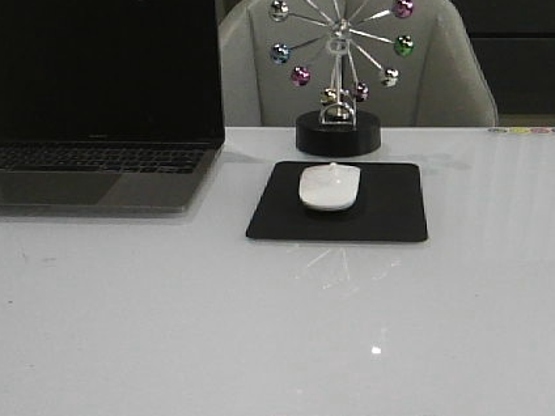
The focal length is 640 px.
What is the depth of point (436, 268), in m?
0.527
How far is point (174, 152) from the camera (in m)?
0.750
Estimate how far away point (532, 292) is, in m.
0.494
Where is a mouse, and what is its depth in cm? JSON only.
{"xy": [327, 185], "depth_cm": 62.2}
